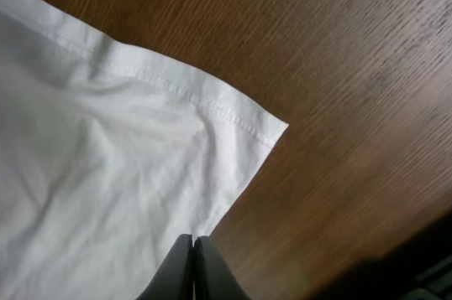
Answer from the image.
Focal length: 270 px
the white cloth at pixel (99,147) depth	201 mm.
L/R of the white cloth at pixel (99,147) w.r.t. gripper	Left.
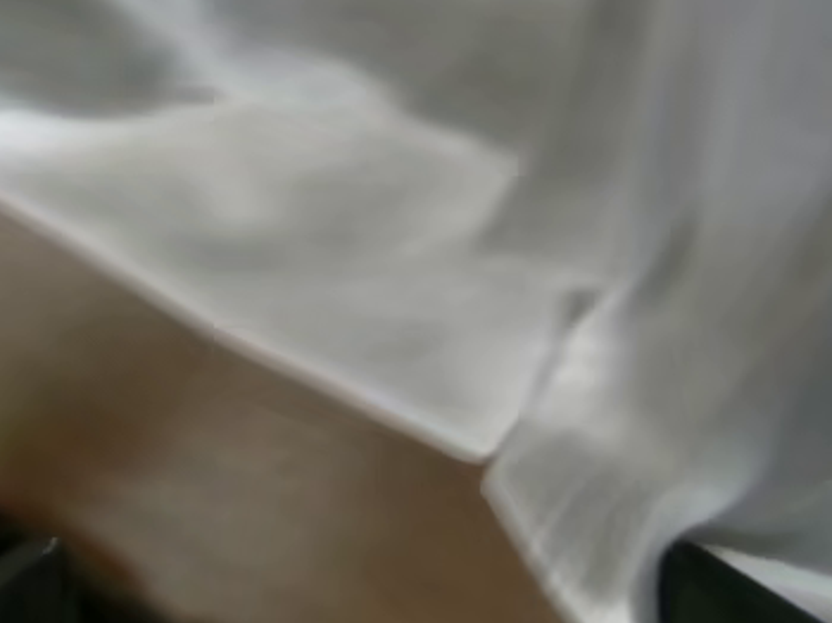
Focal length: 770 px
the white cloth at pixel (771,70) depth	88 mm.
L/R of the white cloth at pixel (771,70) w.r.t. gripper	Right.
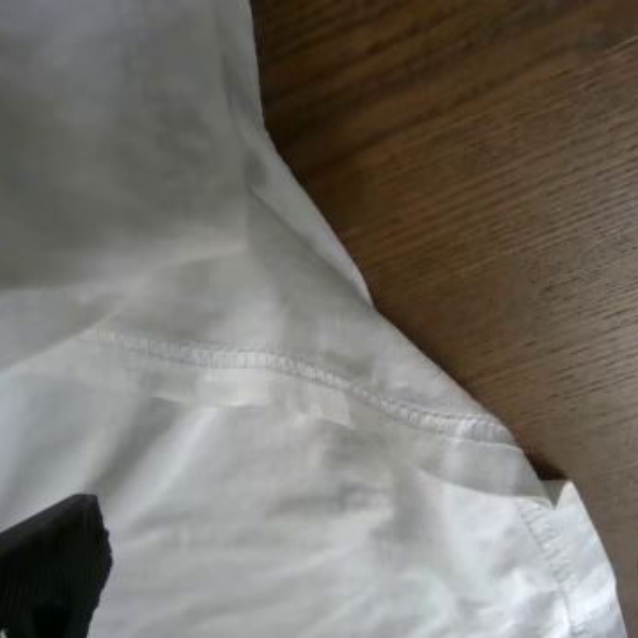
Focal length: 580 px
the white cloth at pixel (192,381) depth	170 mm.
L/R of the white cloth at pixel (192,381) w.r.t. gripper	Left.
